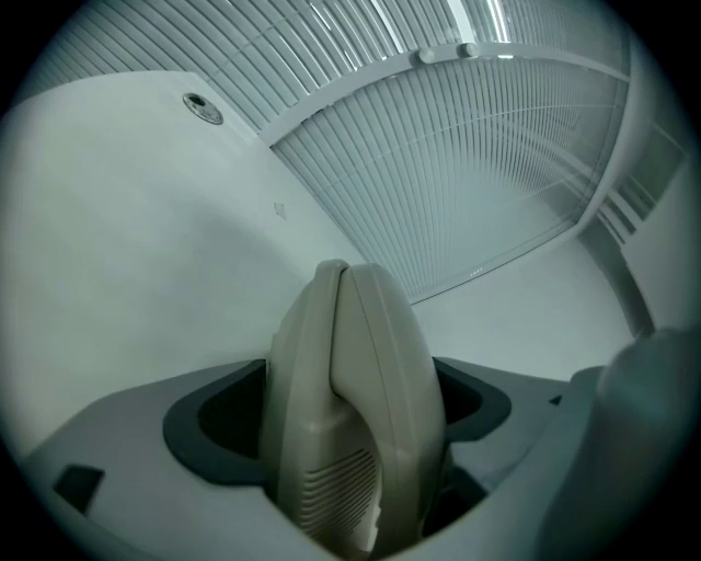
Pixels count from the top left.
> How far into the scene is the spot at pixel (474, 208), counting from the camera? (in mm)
Approximately 488 millimetres
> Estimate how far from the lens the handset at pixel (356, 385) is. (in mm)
Approximately 73 millimetres
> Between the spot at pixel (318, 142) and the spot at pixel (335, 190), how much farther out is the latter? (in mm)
Approximately 101 millimetres
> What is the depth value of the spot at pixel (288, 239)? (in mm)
Approximately 232 millimetres
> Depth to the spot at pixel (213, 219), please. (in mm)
Approximately 122 millimetres
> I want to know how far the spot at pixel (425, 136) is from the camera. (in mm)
Approximately 289 millimetres
